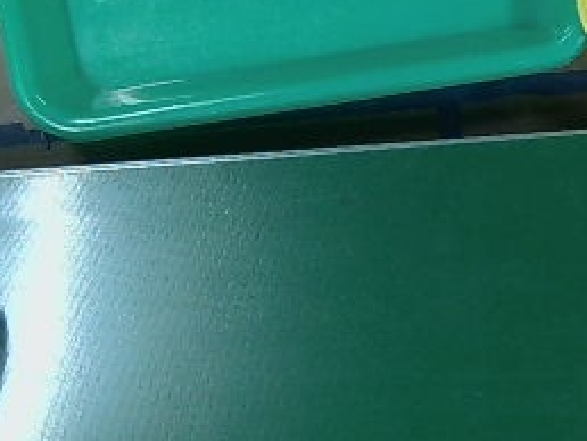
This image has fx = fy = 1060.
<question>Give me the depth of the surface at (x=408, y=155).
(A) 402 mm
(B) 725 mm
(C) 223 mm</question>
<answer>(A)</answer>
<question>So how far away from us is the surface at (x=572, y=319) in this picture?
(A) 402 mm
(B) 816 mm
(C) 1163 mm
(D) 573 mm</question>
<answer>(A)</answer>
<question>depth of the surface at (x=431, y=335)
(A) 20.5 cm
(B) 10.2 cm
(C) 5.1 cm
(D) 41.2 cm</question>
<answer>(D)</answer>
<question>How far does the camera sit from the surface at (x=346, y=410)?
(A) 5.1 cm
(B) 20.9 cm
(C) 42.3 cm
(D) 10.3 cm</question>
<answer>(C)</answer>
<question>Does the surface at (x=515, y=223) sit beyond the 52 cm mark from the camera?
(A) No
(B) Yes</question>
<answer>(A)</answer>
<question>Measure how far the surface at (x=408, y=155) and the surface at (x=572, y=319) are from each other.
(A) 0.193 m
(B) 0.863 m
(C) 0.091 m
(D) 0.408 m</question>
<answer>(C)</answer>
